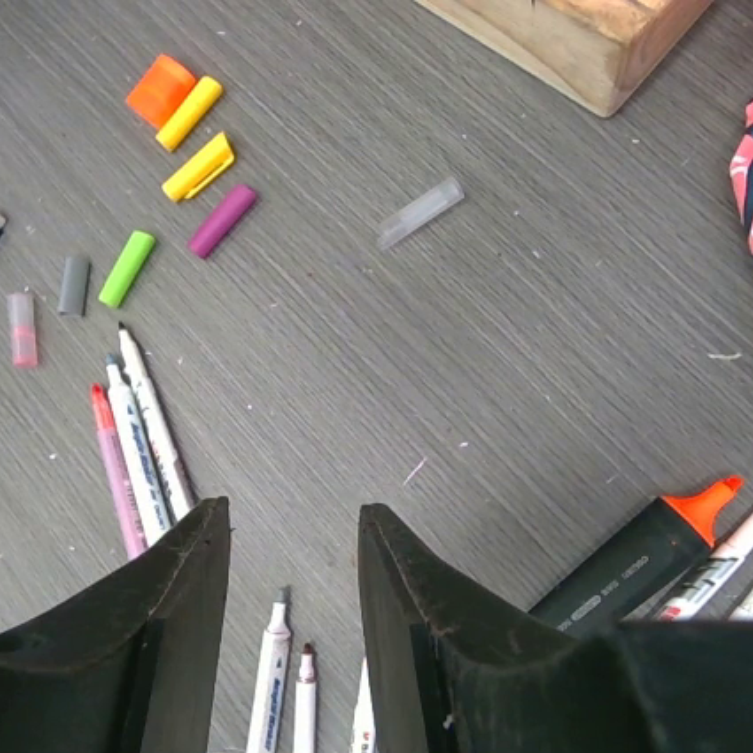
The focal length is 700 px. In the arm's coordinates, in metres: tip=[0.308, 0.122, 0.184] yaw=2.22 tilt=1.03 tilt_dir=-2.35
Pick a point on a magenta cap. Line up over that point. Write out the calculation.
Magenta cap: pixel (234, 204)
Spot straight below the gripper: (387, 524)
Error right in the image ≈ -0.071 m
Error up in the image ≈ 0.155 m
Image right, in the arm's axes = (cos(yaw), sin(yaw)) = (cos(2.22), sin(2.22)) = (-0.605, 0.797)
Image up, in the arm's axes = (-sin(yaw), cos(yaw)) = (-0.797, -0.605)
Move = error right · image right + error up · image up = -0.071 · (-0.605, 0.797) + 0.155 · (-0.797, -0.605) = (-0.081, -0.150) m
Target = tip + move = (0.308, 0.122) + (-0.081, -0.150) = (0.227, -0.028) m
Distance to move = √((-0.081)² + (-0.150)²) = 0.170 m
Already lined up (within 0.02 m)? 0.170 ≥ 0.02, so no
